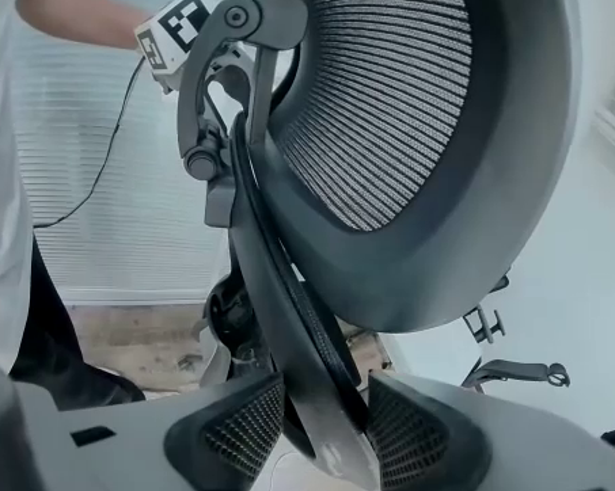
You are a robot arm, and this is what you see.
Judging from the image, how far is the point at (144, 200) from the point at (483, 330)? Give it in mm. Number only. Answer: 1992
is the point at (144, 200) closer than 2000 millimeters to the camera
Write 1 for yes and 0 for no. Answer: 1
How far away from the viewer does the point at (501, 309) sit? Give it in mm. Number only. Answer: 1464
